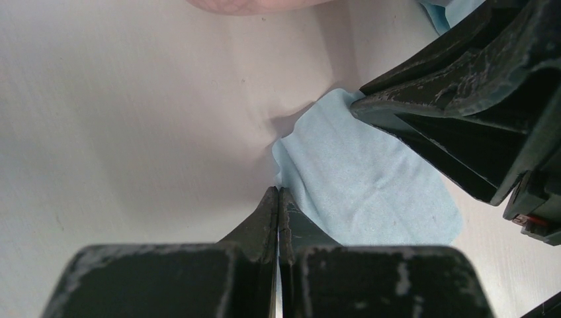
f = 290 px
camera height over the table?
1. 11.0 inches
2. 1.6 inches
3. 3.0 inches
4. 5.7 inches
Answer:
4
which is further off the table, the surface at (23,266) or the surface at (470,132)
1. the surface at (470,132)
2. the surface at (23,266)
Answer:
1
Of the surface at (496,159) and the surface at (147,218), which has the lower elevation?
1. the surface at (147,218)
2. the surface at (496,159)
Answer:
1
